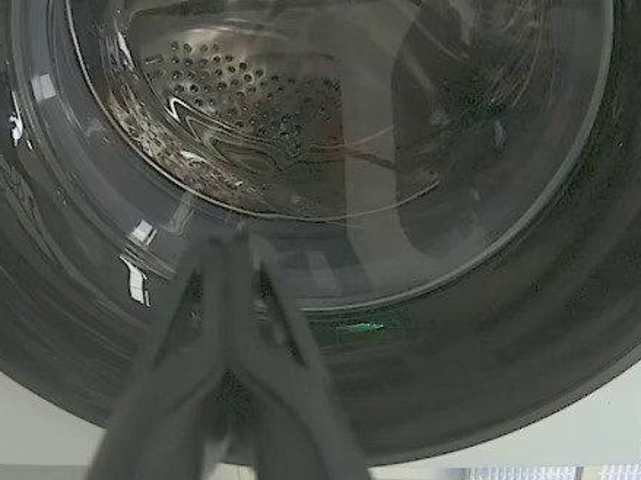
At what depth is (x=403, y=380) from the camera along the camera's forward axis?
0.411 m

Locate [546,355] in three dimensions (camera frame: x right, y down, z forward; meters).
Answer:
(0.114, 0.058, 0.394)

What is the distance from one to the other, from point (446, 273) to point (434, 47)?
0.394 ft

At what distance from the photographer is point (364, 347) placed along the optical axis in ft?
1.338

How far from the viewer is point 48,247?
367 millimetres

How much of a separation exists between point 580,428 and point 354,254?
0.192m

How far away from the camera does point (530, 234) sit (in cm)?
37.5

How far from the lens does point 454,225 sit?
1.284 feet

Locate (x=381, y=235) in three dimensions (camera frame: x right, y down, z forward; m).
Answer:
(0.032, -0.003, 0.405)

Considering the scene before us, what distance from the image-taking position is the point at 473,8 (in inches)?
13.27

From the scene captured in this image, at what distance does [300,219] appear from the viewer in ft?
1.362

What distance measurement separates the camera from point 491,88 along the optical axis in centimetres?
35.8

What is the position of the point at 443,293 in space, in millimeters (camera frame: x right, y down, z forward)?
(63, 28, 397)

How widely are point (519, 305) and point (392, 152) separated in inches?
3.96

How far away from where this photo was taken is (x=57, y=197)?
36.9 cm
